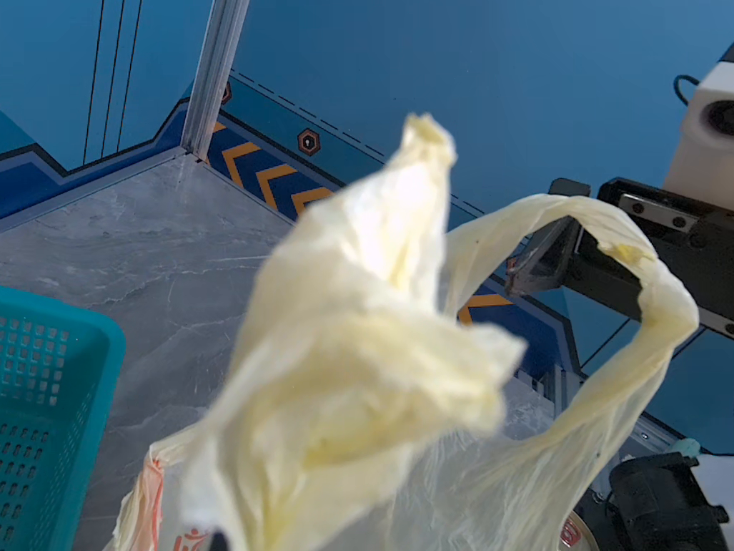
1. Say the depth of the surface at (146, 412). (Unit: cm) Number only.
46.1
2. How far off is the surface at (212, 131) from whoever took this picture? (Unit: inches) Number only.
34.1
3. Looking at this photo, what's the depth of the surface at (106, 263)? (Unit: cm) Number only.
56.3
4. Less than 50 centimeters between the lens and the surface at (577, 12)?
Nope
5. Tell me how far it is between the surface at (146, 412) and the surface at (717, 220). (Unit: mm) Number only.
459
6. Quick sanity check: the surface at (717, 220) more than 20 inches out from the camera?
Nope
